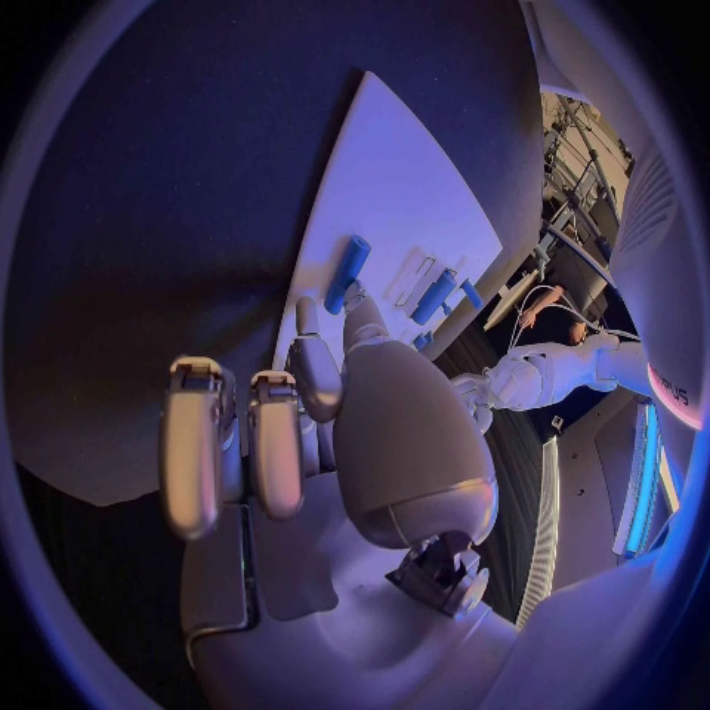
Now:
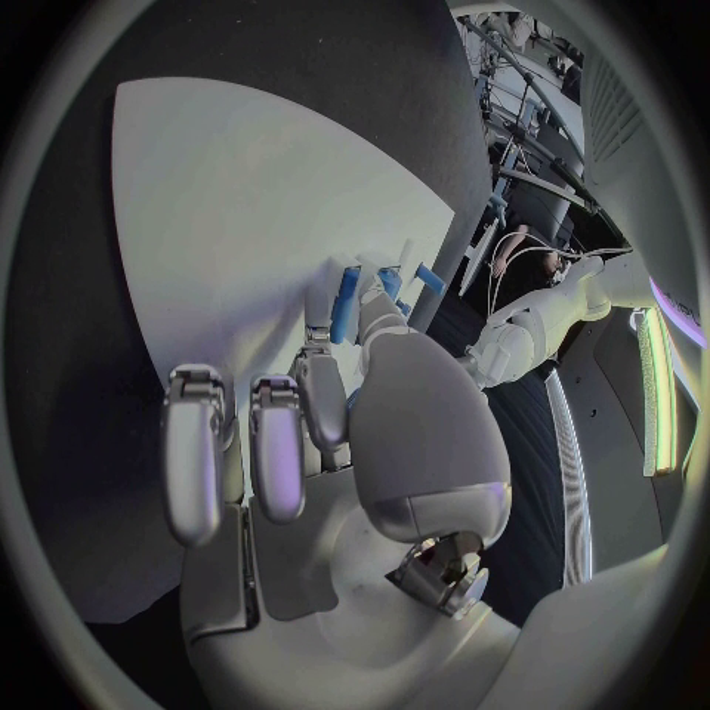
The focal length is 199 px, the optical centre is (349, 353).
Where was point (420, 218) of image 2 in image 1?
[477, 242]
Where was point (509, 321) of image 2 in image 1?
[526, 358]
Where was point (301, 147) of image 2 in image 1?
[430, 164]
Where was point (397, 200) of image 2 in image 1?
[467, 222]
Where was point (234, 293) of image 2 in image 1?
[364, 234]
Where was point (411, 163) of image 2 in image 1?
[483, 199]
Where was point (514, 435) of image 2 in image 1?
[502, 481]
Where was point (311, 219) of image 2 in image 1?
[419, 211]
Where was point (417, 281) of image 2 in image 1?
[461, 292]
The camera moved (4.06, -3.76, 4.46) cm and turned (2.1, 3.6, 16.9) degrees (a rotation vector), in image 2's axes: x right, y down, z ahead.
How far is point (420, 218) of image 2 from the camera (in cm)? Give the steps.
Match in image 1: (477, 242)
Lens distortion: too large to triangulate
Estimated depth ~ 20.0 cm
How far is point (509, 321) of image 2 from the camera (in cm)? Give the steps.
Match in image 1: (526, 358)
Lens distortion: too large to triangulate
Estimated depth ~ 31.0 cm
